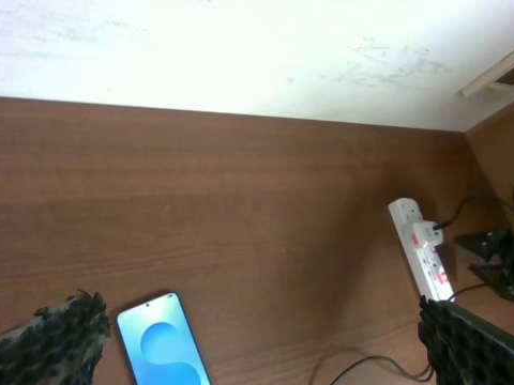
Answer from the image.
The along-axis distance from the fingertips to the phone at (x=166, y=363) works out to 0.20 m.
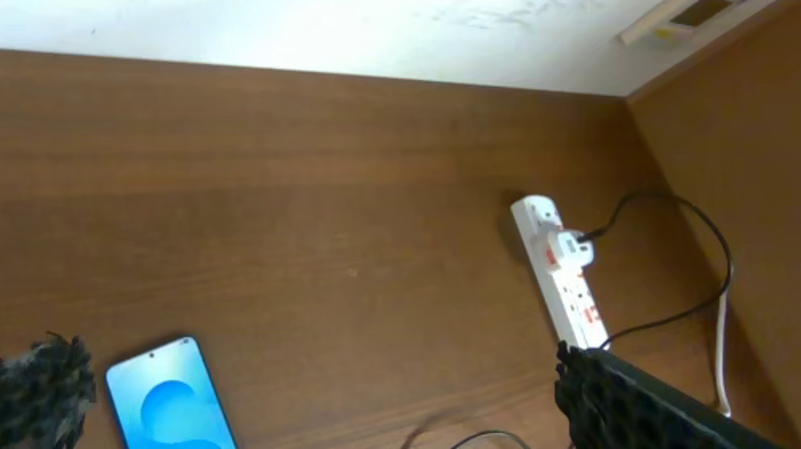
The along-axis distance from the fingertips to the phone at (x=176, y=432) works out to 0.20 m.
